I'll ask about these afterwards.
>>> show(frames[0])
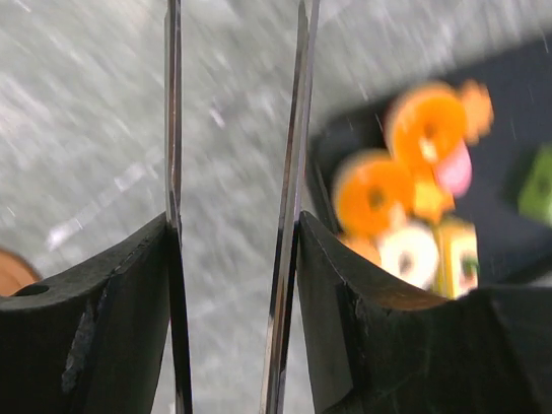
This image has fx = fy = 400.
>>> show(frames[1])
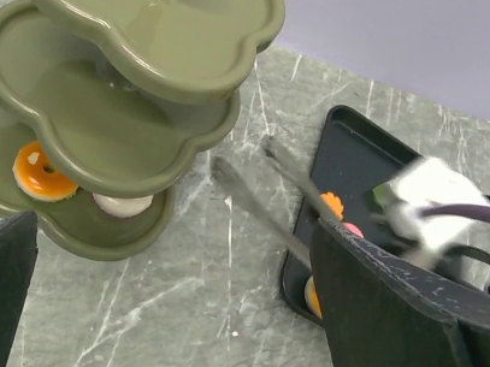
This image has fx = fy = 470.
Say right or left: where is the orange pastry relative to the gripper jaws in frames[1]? Left
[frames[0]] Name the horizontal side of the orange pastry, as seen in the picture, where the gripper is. Left
